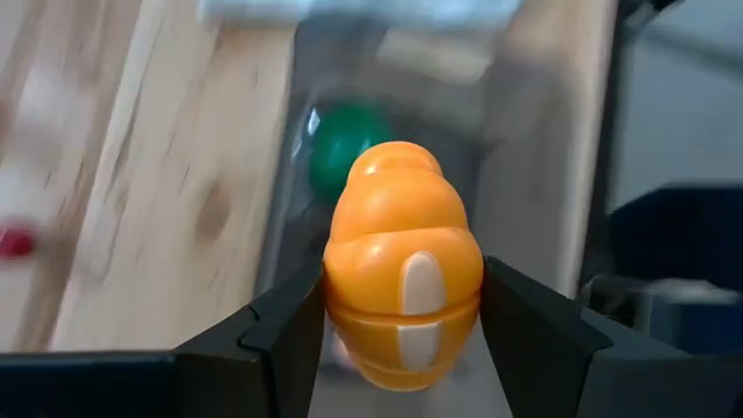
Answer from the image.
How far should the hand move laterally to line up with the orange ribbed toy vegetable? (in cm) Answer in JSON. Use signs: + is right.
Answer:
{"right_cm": -0.3}
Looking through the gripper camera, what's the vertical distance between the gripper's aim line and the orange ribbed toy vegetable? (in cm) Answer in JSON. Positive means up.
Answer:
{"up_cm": 1.6}
